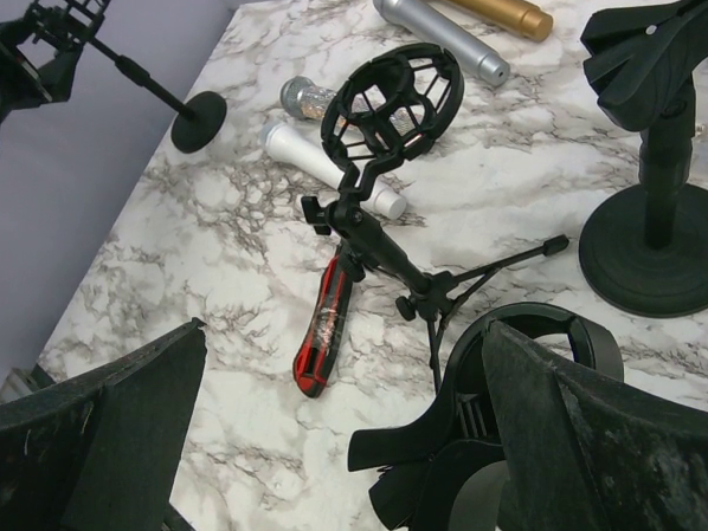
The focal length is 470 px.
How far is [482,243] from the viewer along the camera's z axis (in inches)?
16.95

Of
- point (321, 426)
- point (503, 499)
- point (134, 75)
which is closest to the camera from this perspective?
point (503, 499)

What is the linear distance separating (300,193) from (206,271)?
16.2 cm

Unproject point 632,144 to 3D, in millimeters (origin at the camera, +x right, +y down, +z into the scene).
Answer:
(240, -104, 394)

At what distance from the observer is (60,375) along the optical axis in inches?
27.17

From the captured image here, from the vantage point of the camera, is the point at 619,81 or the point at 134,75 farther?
the point at 134,75

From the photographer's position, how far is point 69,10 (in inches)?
20.47

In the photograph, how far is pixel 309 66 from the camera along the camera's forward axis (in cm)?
66.9

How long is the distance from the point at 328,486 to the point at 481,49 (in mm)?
458

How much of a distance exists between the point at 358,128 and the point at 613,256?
0.22 meters

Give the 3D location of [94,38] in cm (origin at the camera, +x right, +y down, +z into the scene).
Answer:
(-32.1, -28.1, 57.7)

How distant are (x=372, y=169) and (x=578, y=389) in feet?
0.68

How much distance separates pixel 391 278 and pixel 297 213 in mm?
165

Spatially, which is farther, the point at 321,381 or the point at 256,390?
the point at 256,390

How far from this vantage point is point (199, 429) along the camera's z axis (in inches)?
20.35

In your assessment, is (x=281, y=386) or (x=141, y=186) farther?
(x=141, y=186)

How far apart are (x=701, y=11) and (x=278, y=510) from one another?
0.46m

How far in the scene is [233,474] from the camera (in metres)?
0.47

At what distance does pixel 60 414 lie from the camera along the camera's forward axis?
0.08 m

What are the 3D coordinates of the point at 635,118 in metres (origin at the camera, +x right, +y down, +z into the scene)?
(0.118, -0.062, 0.192)

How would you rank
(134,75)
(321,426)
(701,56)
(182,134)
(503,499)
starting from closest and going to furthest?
(701,56), (503,499), (321,426), (134,75), (182,134)

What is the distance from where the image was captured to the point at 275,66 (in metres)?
0.71

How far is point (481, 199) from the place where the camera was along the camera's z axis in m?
0.45
